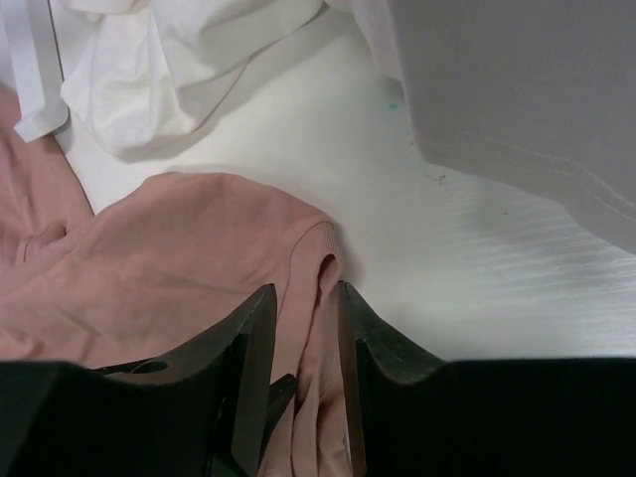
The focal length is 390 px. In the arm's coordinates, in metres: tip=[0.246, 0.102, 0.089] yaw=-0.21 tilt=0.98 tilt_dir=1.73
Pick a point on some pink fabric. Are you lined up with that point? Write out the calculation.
Pink fabric: at (162, 263)
Going straight down, the gripper lands at: (370, 278)
Offset right in the picture ≈ -0.127 m
Offset up in the picture ≈ 0.008 m
Picture right, in the arm's axes = (cos(yaw), sin(yaw)) = (cos(-0.21), sin(-0.21)) = (0.978, -0.208)
Picture up, in the arm's axes = (-sin(yaw), cos(yaw)) = (0.208, 0.978)
Move = offset right × picture right + offset up × picture up = -0.127 × (0.978, -0.208) + 0.008 × (0.208, 0.978) = (-0.123, 0.034) m
New position = tip + move = (0.246, 0.102) + (-0.123, 0.034) = (0.123, 0.136) m
Length of the move = √((-0.123)² + 0.034²) = 0.128 m
Lined up (within 0.02 m)? 0.128 ≥ 0.02, so no
